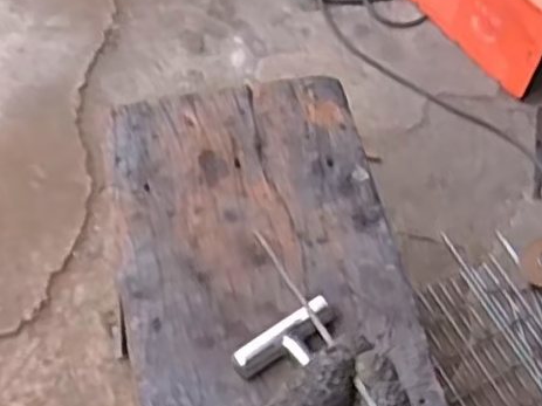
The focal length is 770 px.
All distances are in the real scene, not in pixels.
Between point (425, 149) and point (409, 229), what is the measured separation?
0.161m

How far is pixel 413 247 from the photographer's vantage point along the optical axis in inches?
46.18

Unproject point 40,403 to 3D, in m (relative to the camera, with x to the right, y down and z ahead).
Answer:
(-0.306, 0.271, 1.054)

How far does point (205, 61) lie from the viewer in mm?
1384

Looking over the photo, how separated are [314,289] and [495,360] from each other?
49.0 centimetres

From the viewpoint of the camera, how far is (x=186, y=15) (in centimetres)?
144.7

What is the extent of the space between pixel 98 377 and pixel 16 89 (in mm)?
537

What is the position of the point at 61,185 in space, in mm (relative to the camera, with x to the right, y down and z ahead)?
(-316, -23, 1230)

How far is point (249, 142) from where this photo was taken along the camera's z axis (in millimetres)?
776

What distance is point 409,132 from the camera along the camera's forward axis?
1.288m

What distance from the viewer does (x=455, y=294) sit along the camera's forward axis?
43.98 inches

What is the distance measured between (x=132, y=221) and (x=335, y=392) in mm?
436

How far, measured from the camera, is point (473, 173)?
124.8 cm

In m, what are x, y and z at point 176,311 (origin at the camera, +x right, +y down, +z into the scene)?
(-0.080, 0.096, 0.675)

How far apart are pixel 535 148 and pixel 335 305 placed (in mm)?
735

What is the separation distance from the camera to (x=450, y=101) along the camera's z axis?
4.312ft

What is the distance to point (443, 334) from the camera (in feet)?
3.572

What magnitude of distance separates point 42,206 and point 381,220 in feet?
2.171
